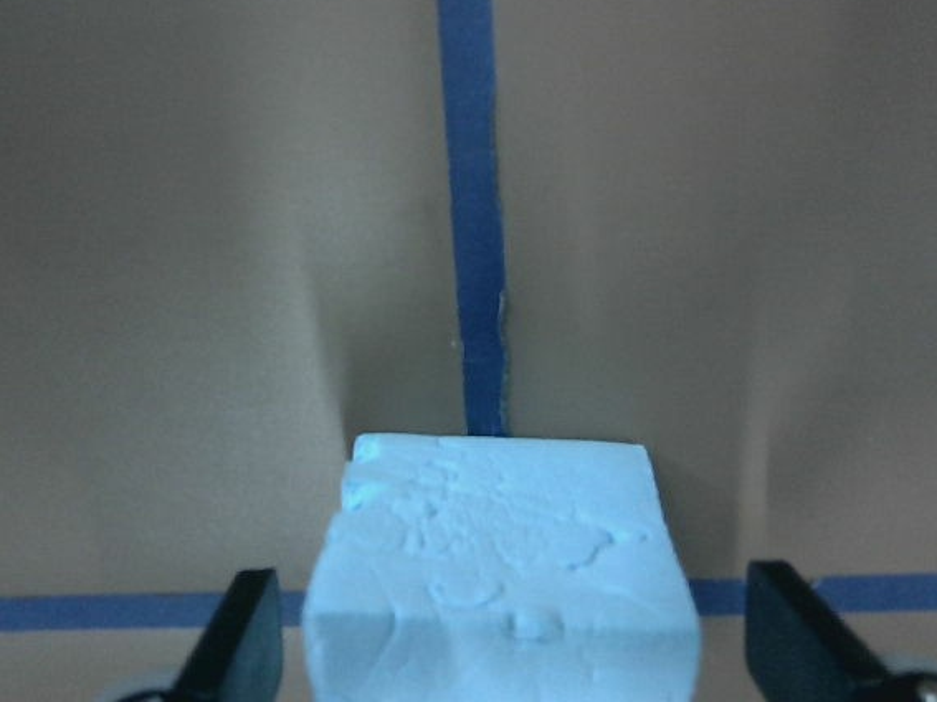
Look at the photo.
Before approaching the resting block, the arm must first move 0.5 centimeters left and 2.0 centimeters up.
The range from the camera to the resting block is 12.3 centimeters.
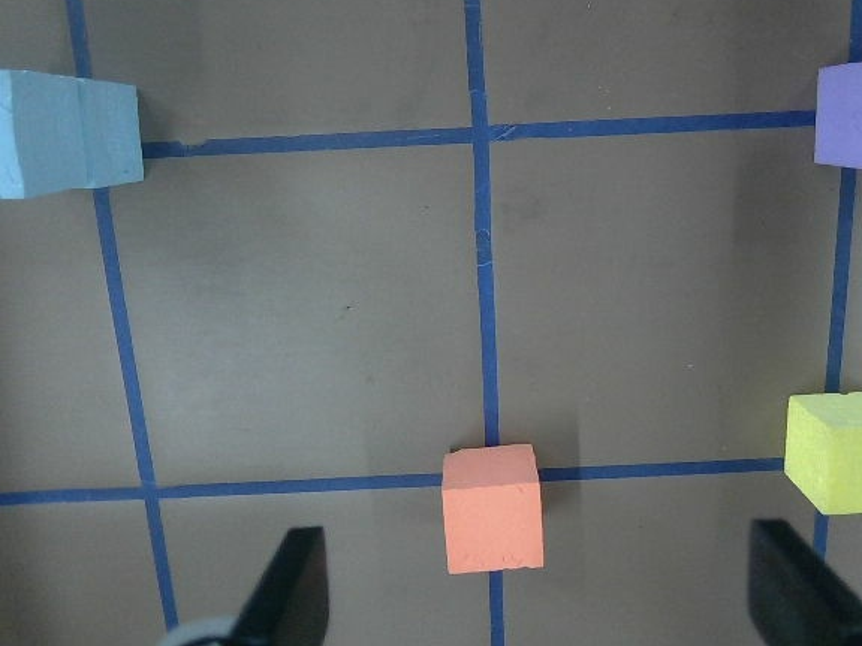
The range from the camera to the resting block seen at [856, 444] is 42.5 centimeters.
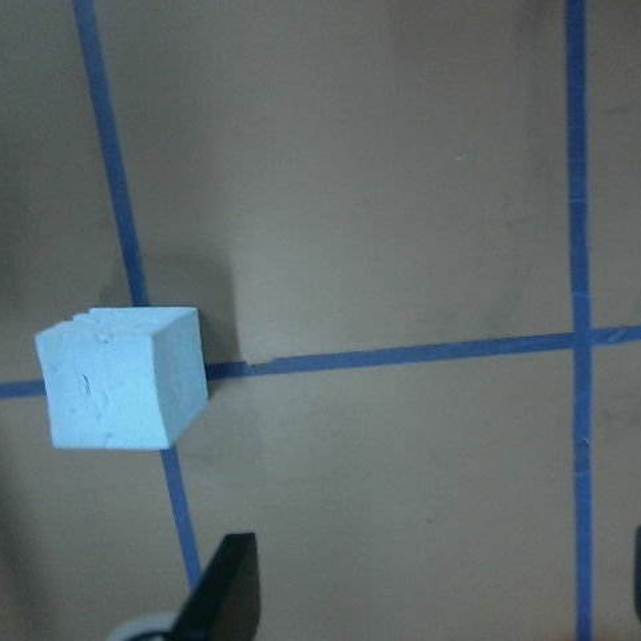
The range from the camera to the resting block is 29.9 centimeters.
